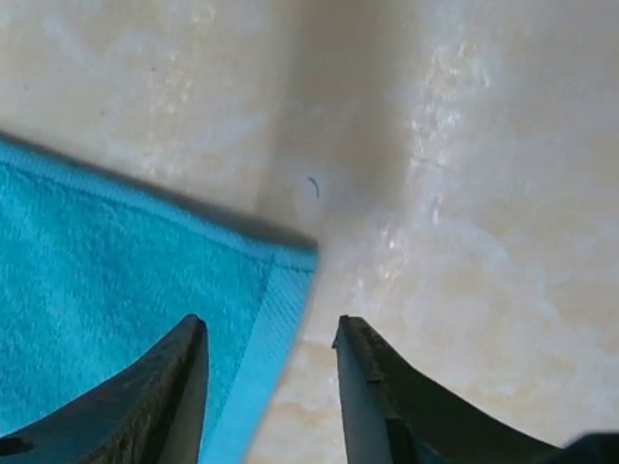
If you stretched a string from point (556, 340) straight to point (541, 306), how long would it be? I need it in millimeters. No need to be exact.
14

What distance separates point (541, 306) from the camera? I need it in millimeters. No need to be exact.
188

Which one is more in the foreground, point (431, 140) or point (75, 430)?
point (75, 430)

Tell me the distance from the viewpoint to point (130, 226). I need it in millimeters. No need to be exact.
180

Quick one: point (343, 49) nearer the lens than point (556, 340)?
Yes

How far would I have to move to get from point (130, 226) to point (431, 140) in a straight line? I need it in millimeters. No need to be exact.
89

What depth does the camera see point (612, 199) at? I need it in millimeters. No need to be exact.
172

